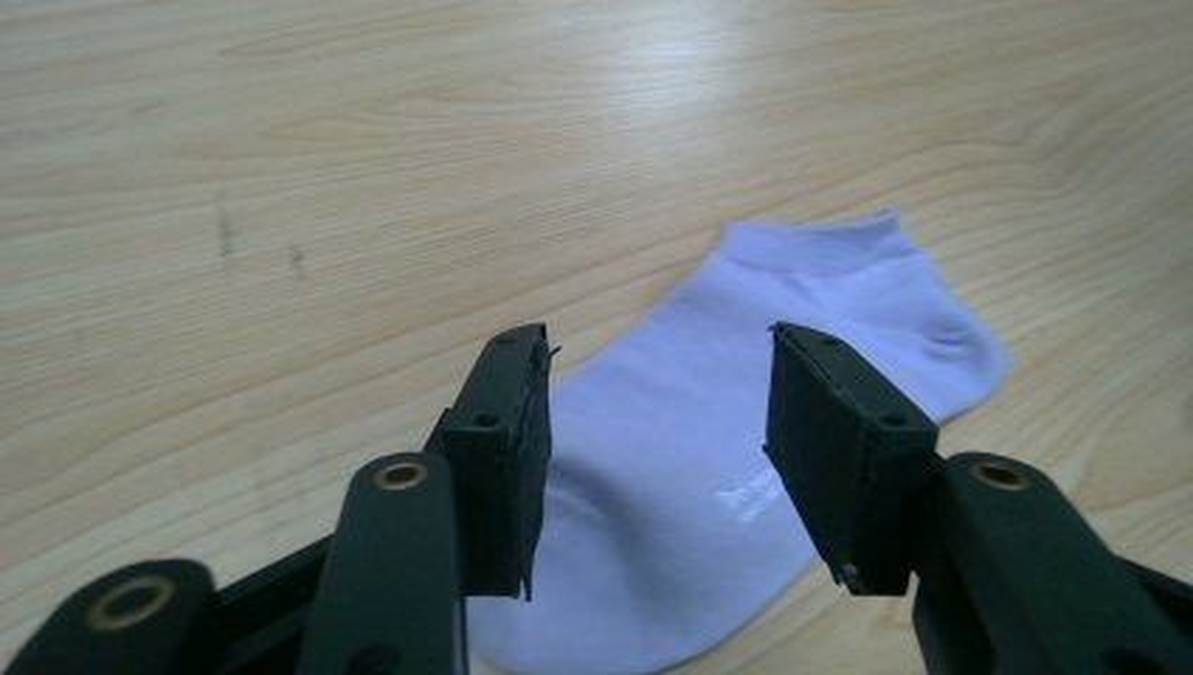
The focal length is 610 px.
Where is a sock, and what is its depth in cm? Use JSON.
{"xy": [673, 544], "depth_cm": 15.0}
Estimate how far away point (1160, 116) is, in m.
0.273
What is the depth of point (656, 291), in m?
0.203
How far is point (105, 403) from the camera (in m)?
0.170
